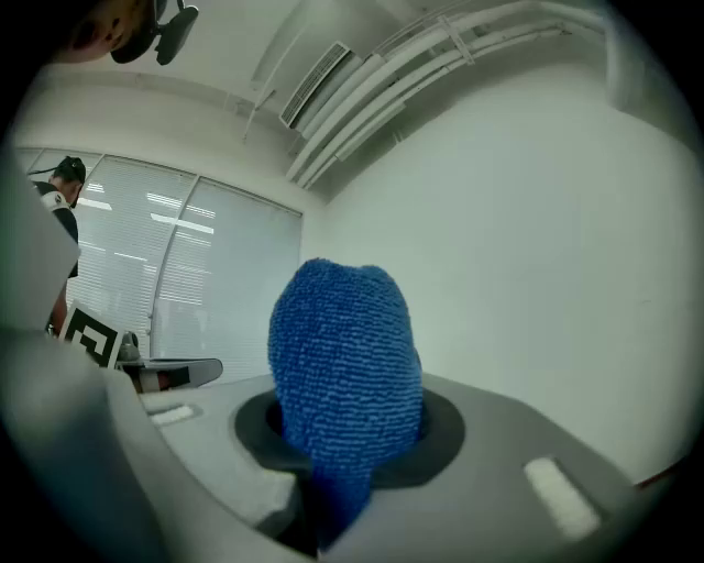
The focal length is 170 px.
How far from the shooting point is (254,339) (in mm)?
1080

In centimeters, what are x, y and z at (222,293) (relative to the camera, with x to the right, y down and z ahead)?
(-93.1, 8.8, 99.4)

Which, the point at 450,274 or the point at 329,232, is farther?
the point at 329,232

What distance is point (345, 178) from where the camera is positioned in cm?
170.5

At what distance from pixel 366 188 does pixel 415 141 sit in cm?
59.3

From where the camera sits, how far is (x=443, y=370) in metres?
0.72

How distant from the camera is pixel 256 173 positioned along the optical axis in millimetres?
1321

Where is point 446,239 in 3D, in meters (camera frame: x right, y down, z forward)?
(0.517, -0.233, 0.846)

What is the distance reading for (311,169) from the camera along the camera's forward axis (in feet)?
4.93

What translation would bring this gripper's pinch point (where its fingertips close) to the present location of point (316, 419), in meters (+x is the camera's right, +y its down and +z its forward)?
(-0.006, -0.003, -0.058)

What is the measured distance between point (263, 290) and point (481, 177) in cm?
167.8

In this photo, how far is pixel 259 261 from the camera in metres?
1.25

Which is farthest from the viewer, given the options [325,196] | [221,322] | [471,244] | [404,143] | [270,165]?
[325,196]

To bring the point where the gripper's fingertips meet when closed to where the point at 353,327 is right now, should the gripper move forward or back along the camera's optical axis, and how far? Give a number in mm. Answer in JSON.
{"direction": "back", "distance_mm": 48}

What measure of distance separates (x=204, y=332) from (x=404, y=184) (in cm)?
175.2

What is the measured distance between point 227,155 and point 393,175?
5.085 feet

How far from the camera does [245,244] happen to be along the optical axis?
3.891ft

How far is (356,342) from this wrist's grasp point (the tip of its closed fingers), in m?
0.06

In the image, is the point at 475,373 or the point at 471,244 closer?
the point at 475,373

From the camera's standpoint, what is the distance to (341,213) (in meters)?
1.61

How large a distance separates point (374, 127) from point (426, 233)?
1.09m

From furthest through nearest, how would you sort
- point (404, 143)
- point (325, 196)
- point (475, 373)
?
1. point (325, 196)
2. point (404, 143)
3. point (475, 373)

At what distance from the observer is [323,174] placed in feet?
6.64

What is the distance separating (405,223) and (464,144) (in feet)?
2.32

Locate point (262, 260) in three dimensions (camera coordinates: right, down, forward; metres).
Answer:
(-0.761, -0.171, 1.269)

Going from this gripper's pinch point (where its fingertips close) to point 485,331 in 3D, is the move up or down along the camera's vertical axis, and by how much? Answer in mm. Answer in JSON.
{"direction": "down", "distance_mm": 183}

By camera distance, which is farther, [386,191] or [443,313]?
[386,191]
